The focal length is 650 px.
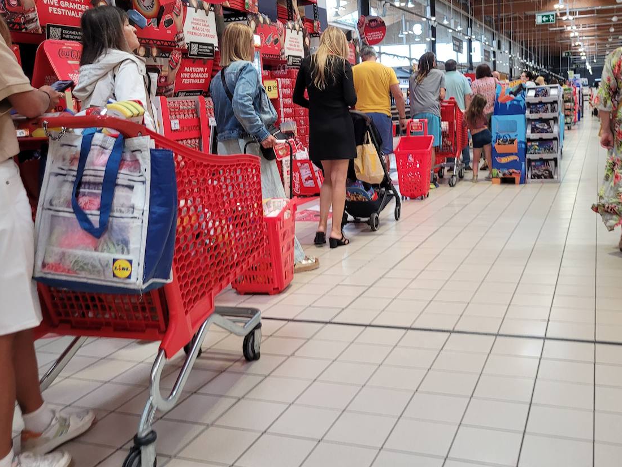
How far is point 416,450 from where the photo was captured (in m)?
2.17

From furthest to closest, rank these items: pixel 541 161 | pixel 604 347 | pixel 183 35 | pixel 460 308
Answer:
pixel 541 161, pixel 183 35, pixel 460 308, pixel 604 347

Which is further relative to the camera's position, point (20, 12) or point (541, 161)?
point (541, 161)

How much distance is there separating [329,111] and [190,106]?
49.9 inches

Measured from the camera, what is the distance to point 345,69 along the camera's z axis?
499 centimetres

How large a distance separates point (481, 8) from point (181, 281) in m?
28.4

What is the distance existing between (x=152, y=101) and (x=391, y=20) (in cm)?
1621

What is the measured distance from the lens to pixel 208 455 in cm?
224

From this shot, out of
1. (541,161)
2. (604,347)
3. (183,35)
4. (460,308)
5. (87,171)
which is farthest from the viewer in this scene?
(541,161)

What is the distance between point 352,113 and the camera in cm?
560

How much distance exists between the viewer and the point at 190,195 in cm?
225

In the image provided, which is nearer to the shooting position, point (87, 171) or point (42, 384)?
point (87, 171)

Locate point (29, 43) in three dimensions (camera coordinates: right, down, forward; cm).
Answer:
(-182, -122, 424)

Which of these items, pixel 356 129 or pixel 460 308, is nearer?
pixel 460 308

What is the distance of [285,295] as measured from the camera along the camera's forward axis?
4129mm

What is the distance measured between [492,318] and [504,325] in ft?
0.42

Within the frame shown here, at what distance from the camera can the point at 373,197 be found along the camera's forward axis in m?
6.10

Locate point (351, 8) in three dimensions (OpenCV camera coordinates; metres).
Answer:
(0.96, -5.36, 15.51)

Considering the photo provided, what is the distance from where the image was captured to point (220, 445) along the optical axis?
2301mm

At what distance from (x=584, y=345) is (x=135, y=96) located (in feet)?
7.62

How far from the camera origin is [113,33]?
2.88m

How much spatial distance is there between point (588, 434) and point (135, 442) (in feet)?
4.90

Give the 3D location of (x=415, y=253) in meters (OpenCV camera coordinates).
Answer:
(0.82, 0.15, 5.07)
